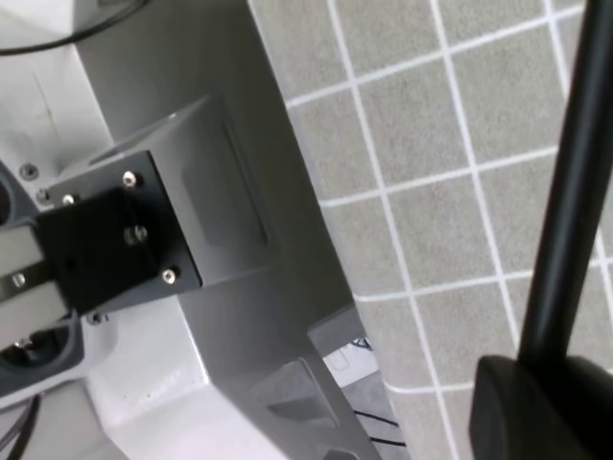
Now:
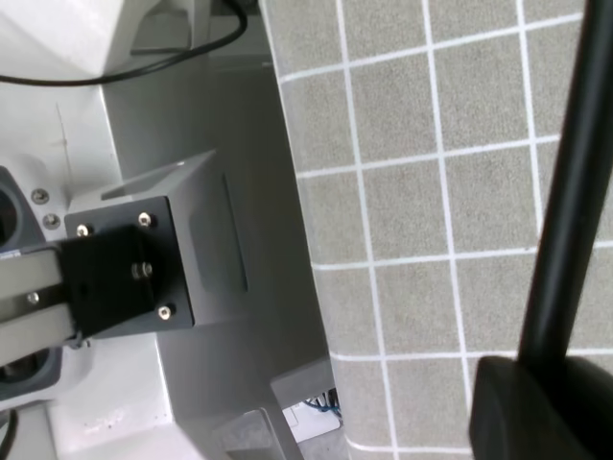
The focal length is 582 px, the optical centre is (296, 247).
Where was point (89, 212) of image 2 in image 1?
[72, 180]
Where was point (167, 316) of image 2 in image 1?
[172, 280]
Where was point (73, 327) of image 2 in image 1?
[66, 305]
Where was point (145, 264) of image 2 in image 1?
[138, 228]
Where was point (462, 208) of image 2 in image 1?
[479, 111]
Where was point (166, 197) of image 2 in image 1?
[148, 151]
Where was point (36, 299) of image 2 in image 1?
[22, 279]
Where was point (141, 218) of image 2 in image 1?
[125, 178]
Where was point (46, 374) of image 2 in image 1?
[70, 353]
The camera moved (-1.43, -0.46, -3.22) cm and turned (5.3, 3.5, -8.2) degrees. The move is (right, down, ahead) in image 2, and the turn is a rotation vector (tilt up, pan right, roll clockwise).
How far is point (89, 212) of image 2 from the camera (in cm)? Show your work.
In image 1: (72, 180)
Lens distortion: small
Without the rotation = (72, 180) rotated by (-5.3, -3.5, 8.2) degrees = (41, 199)
Shift in x = 41 − 89 = -48 px
Pixels from centre = 41 − 296 = -255 px
Depth = (focal length × move right − pixels from centre × move ahead) ÷ shift = (582 × (-1.43) − (-255) × (-3.22)) ÷ (-48) = (-832.26 − 821.1) ÷ (-48) = -1653.36 ÷ (-48) = 34.4 cm
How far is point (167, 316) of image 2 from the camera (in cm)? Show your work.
In image 1: (172, 280)
Lens distortion: small
Without the rotation = (172, 280) rotated by (-5.3, -3.5, 8.2) degrees = (126, 314)
Shift in x = 126 − 167 = -41 px
Pixels from centre = 126 − 296 = -170 px
Depth = (focal length × move right − pixels from centre × move ahead) ÷ shift = (582 × (-1.43) − (-170) × (-3.22)) ÷ (-41) = (-832.26 − 547.4) ÷ (-41) = -1379.66 ÷ (-41) = 33.7 cm
